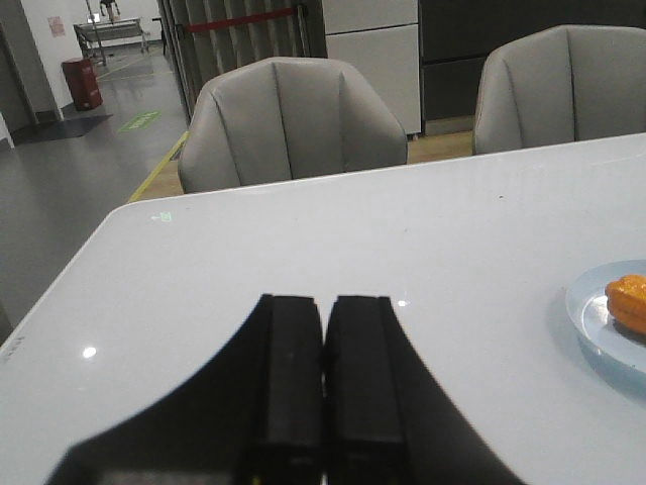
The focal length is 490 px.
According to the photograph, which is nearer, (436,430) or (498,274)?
(436,430)

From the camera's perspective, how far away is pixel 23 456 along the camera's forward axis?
1.321 ft

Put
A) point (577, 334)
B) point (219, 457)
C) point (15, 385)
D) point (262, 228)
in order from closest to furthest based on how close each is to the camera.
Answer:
point (219, 457) → point (577, 334) → point (15, 385) → point (262, 228)

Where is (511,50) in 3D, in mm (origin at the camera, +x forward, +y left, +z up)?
(1027, -386, 350)

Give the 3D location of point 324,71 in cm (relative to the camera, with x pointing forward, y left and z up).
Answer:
(110.7, -0.2, 33.2)

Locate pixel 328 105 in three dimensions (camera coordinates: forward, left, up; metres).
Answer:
(1.103, -0.011, 0.255)

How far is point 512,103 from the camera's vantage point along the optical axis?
1.006 m

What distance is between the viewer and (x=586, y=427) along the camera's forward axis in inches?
14.22

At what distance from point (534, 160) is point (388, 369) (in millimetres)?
822

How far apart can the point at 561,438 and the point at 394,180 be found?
20.61 inches

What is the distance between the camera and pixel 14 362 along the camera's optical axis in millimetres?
516

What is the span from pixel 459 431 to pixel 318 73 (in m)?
1.093

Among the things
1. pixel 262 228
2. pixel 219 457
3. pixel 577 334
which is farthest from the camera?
pixel 262 228

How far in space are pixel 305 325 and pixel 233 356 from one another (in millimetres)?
18

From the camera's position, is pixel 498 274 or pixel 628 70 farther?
pixel 628 70

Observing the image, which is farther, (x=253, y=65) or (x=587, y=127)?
(x=253, y=65)

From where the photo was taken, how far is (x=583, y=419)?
368 millimetres

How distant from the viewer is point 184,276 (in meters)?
0.632

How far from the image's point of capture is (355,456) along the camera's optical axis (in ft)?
0.235

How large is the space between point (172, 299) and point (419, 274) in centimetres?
29.0

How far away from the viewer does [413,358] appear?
0.092m

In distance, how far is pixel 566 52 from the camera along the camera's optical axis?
3.365 feet

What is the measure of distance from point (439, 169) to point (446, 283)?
1.141 ft
